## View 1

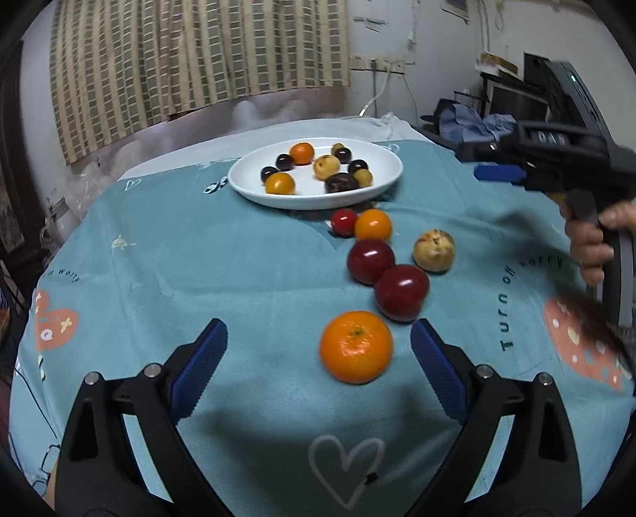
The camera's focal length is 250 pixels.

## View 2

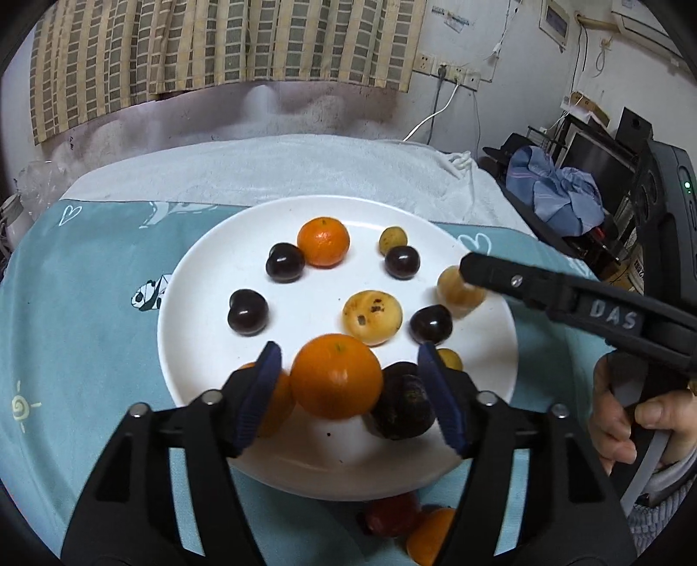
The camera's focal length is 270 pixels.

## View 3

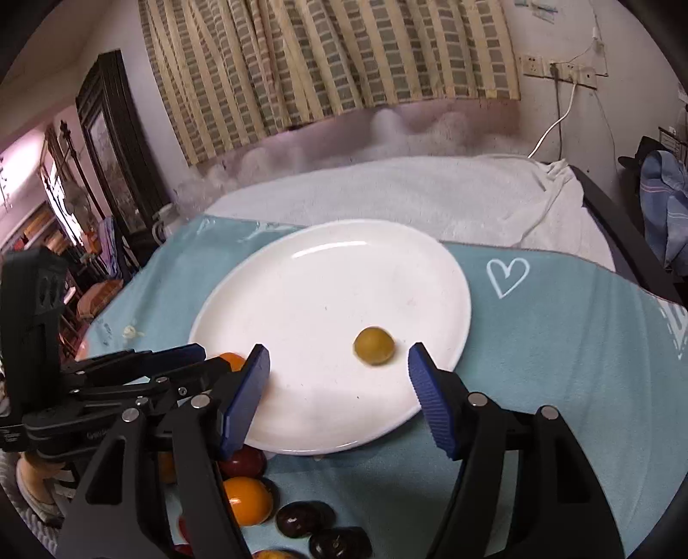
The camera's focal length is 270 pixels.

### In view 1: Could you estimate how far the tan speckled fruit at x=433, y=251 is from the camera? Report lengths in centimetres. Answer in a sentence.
The distance between the camera and the tan speckled fruit at x=433, y=251 comes out to 19.7 centimetres.

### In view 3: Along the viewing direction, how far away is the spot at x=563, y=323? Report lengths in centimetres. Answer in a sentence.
The camera is separated from the spot at x=563, y=323 by 14.5 centimetres.

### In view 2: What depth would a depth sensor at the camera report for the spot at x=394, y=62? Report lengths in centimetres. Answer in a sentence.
The estimated depth of the spot at x=394, y=62 from the camera is 65.4 centimetres.

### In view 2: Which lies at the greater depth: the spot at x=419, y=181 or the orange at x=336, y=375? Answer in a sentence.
Given the spot at x=419, y=181 and the orange at x=336, y=375, the farther one from the lens is the spot at x=419, y=181.

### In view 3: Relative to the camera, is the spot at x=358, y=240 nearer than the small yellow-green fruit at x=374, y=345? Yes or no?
No.

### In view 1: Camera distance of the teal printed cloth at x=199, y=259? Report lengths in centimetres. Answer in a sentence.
The estimated depth of the teal printed cloth at x=199, y=259 from the camera is 23.8 centimetres.

